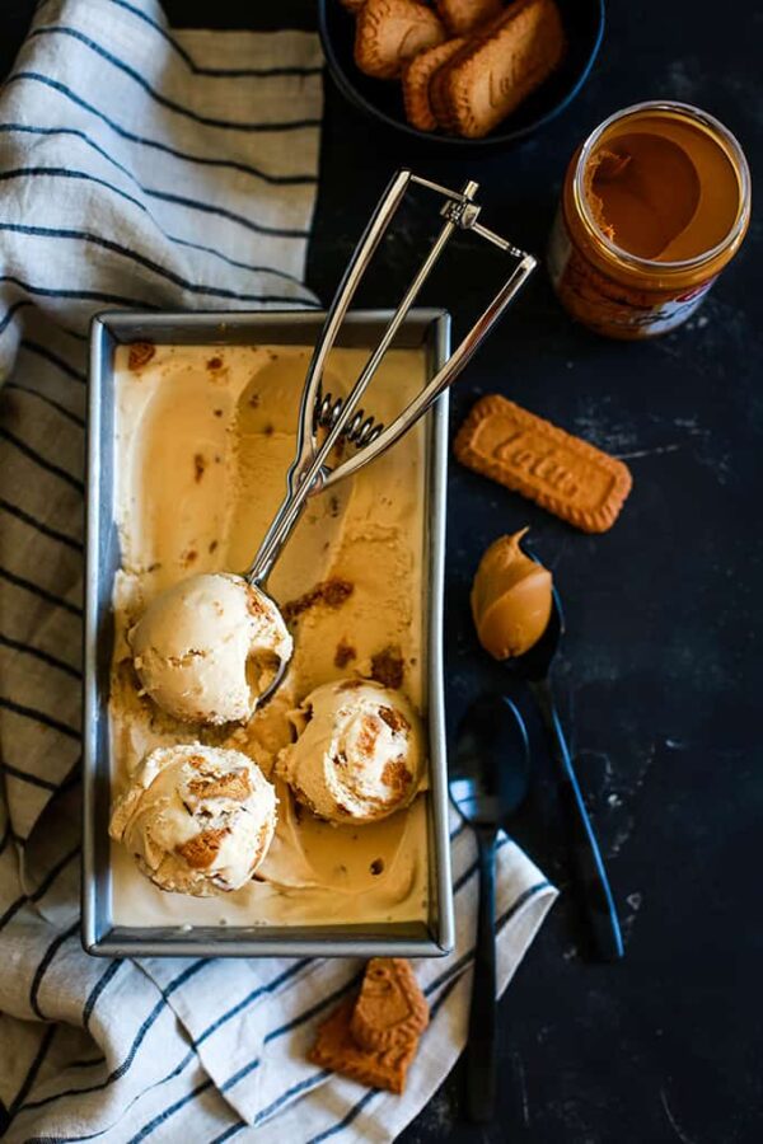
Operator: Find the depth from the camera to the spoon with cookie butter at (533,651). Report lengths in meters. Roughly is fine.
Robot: 0.71
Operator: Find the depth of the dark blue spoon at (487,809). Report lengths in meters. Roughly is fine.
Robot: 0.70
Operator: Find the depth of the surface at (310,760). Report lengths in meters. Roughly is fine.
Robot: 0.64
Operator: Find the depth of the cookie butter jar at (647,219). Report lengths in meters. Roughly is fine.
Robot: 0.67
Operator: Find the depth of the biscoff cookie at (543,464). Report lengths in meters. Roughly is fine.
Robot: 0.71
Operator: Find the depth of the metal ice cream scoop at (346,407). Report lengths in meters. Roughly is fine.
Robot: 0.64
